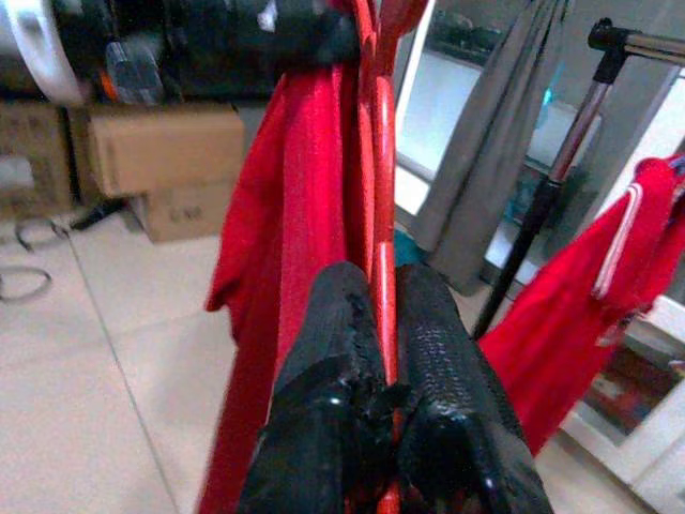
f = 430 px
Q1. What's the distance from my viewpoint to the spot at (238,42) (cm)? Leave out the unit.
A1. 16.7

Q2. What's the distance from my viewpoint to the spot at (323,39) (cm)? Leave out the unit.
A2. 16.7

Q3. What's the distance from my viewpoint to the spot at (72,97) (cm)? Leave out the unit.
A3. 18.7

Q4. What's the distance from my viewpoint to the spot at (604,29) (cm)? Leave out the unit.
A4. 49.5

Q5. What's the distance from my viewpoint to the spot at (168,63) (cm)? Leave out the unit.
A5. 18.0

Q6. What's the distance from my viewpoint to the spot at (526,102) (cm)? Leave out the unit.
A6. 117.7

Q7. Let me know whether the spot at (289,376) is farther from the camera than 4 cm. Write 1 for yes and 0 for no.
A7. 1

